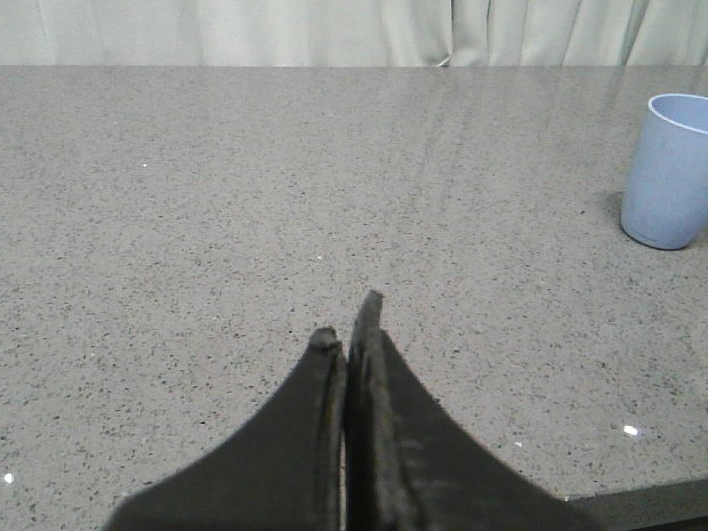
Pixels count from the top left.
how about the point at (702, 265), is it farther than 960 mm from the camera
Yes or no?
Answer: no
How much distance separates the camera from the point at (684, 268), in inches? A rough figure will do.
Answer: 17
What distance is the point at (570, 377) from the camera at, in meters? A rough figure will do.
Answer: 0.34
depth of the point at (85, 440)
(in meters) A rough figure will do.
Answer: 0.29
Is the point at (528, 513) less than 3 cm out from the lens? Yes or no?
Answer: no
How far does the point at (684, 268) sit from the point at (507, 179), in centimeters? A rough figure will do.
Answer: 17
